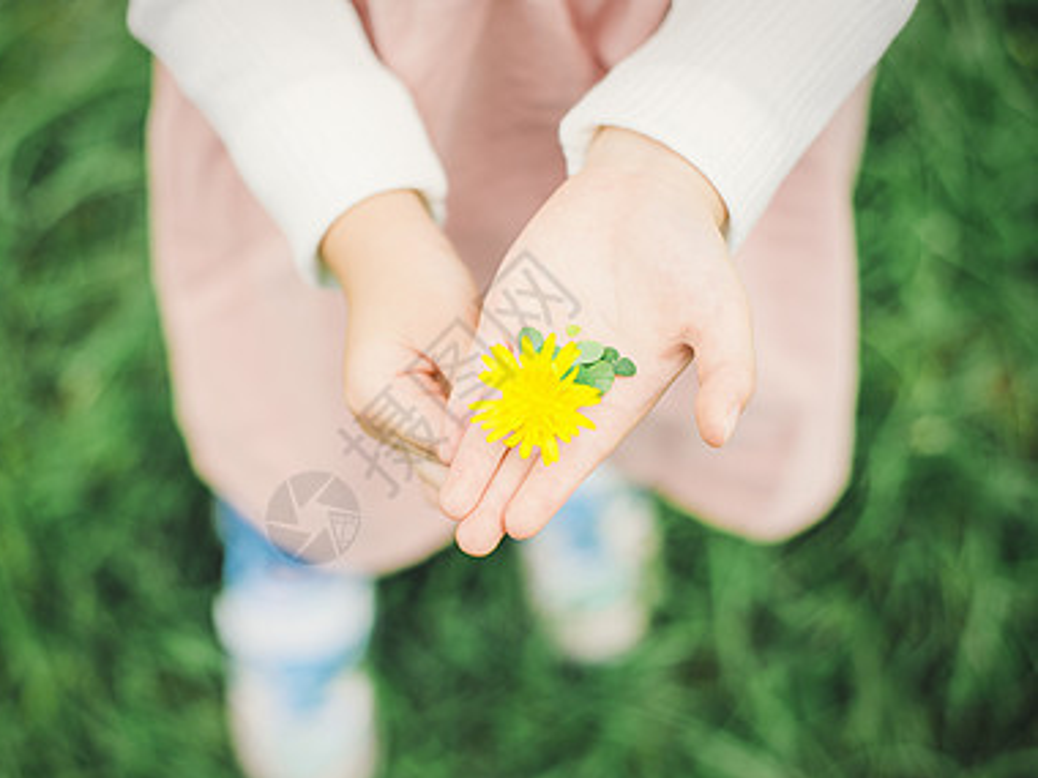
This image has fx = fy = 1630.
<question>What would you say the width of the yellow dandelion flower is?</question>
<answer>3.5 cm.</answer>
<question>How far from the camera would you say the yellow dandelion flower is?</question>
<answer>44.8 cm.</answer>
